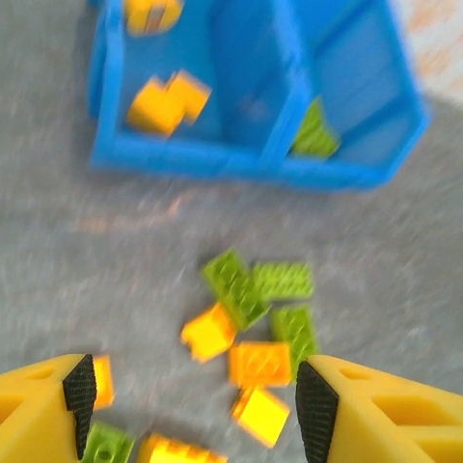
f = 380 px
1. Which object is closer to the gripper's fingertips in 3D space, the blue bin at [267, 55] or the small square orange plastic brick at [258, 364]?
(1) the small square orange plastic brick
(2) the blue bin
(1) the small square orange plastic brick
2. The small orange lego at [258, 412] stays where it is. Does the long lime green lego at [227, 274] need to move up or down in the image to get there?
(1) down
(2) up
(1) down
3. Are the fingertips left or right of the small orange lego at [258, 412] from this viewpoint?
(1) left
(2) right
(1) left
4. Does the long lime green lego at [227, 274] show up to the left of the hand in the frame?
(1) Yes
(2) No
(2) No
